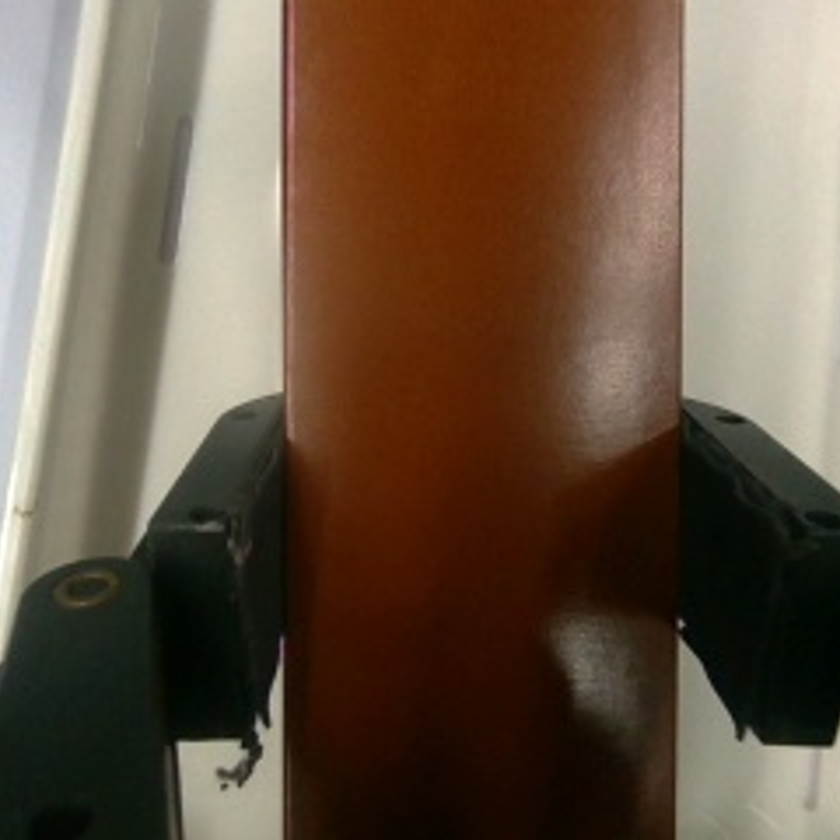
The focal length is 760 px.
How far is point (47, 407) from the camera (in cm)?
13.7
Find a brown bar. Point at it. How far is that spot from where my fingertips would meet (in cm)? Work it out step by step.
Where the fingertips would meet: at (461, 463), depth ≈ 11.2 cm
Brown bar: at (481, 183), depth ≈ 8.6 cm
Forward = object depth − fingertip depth = 8.6 − 11.2 = -2.6 cm
Right of the fingertips ≈ 0.0 cm
Down from the fingertips ≈ -3.3 cm
Straight-line distance = √(forward² + right² + down²) = √((-2.6)² + 0.0² + (-3.3)²) = 4.2 cm
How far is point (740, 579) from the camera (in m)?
0.077
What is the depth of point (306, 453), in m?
0.087
